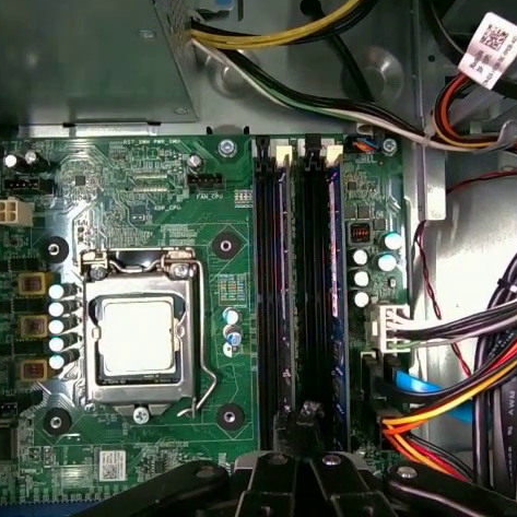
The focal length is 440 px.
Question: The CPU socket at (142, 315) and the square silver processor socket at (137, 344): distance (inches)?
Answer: 0.5 in.

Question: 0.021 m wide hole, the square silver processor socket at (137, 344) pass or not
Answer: No.

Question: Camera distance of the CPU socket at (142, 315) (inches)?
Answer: 7.2 in.

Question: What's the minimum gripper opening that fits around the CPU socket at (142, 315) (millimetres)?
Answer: 50 mm.

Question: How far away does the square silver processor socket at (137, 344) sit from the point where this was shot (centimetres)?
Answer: 18.3 cm.

